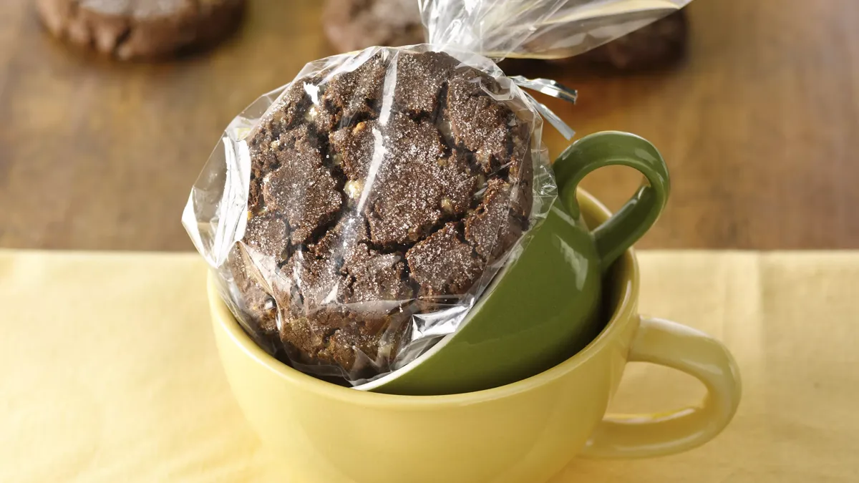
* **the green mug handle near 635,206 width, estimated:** 29 mm
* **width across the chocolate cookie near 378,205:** 85 mm
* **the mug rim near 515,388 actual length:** 100 mm
